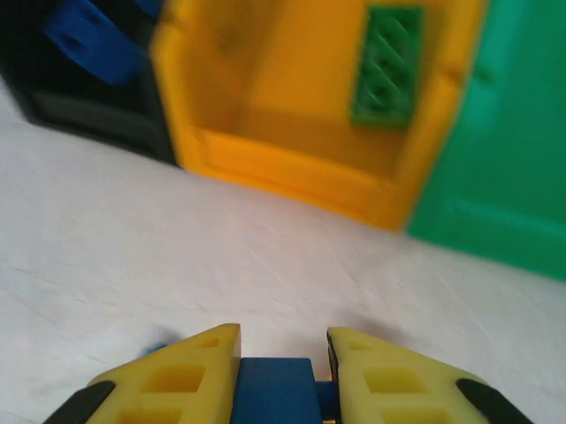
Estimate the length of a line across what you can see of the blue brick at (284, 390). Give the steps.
Physical size: about 1.7 cm
Edges: (235, 390), (317, 390)
Apparent size = 317 - 235 = 82 px
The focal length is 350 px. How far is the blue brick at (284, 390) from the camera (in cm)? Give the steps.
Distance = focal length * physical size / apparent size = 350 * 1.7 / 82 = 7.3 cm
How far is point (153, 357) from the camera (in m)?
0.072
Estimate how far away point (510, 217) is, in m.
0.141
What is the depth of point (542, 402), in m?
0.171
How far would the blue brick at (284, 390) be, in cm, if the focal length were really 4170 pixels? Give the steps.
Distance = focal length * physical size / apparent size = 4170 * 1.7 / 82 = 86.5 cm
